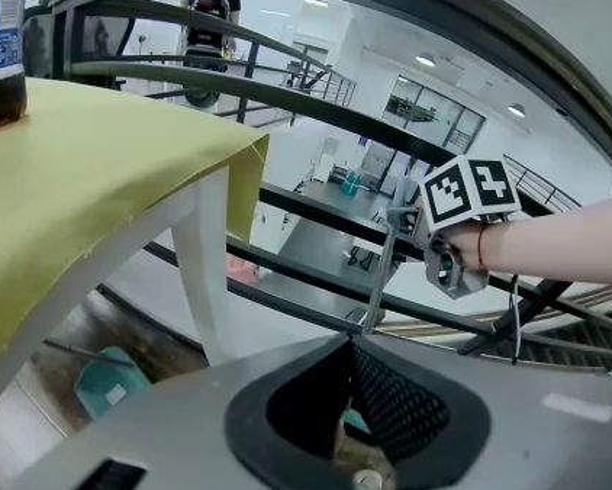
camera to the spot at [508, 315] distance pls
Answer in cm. 42.5 cm
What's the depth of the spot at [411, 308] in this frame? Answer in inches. 19.3 in
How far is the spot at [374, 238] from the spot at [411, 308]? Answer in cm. 23.6 cm
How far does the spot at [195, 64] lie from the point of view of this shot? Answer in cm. 100.9 cm
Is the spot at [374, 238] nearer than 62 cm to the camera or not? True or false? True
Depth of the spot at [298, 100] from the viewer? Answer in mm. 282 mm
